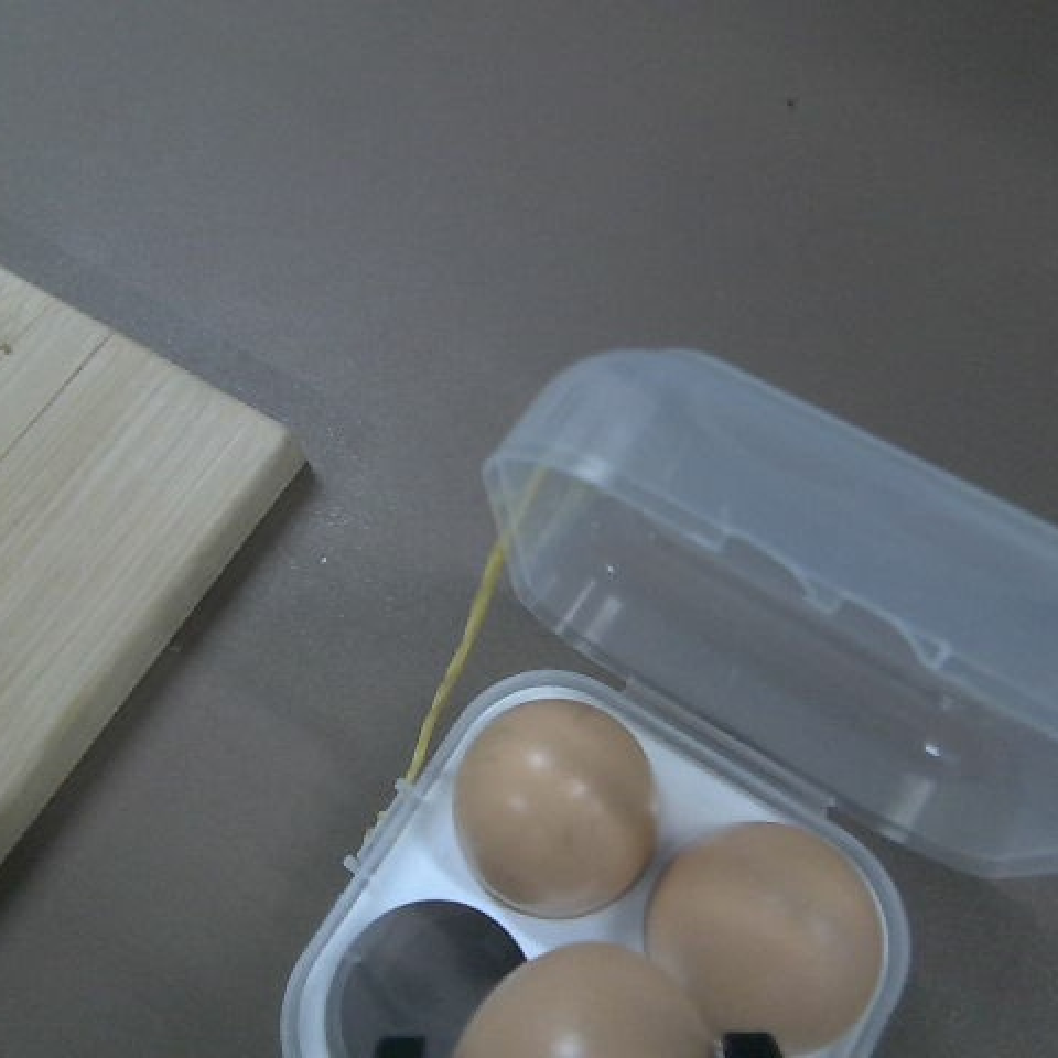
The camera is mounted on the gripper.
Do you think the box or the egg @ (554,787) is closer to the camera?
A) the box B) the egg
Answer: A
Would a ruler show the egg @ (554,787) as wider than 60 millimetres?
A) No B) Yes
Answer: A
